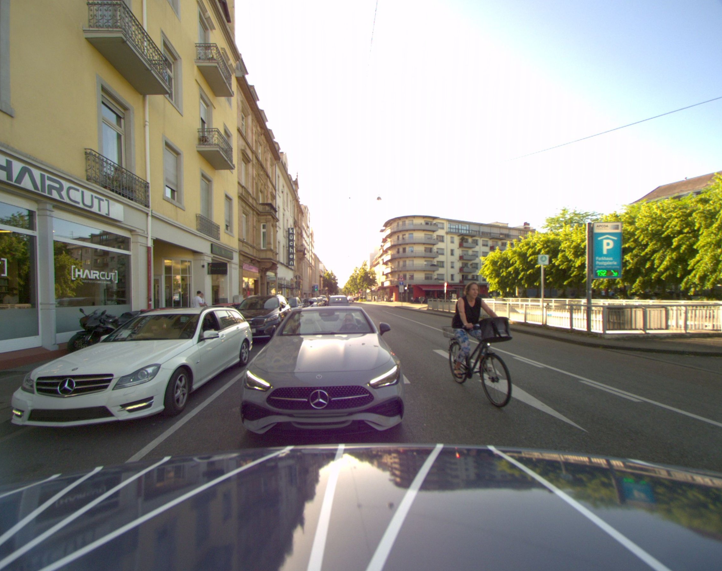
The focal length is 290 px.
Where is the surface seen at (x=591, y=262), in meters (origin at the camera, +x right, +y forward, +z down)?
(8.07, 10.88, -0.76)

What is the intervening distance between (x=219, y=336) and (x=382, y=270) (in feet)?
234

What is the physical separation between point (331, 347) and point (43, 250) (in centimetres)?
732

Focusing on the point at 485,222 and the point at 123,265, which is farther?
the point at 485,222

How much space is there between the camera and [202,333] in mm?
5359

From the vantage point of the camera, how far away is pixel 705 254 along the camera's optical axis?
1643 centimetres

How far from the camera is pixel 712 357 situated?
7.76 meters

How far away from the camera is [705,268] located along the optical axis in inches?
643

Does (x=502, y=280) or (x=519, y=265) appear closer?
(x=519, y=265)

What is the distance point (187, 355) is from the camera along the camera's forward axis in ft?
13.8

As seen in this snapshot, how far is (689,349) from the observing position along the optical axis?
28.5ft

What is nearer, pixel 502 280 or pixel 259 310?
pixel 259 310

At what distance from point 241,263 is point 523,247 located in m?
28.0

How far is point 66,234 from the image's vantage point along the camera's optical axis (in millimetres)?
6766

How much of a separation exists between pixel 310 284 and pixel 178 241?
52271 millimetres

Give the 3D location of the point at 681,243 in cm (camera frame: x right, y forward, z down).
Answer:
(1817, 1799, -232)

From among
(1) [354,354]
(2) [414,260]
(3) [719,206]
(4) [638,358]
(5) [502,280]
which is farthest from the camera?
(2) [414,260]

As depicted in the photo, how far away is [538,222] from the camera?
47.4 m

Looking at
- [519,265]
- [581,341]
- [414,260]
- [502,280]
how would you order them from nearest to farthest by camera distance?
[581,341] < [519,265] < [502,280] < [414,260]

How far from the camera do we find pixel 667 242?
62.2 feet

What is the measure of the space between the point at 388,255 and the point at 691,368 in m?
58.9

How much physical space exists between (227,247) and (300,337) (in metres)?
13.5

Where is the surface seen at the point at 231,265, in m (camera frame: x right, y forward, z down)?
(-8.12, 17.51, -1.22)
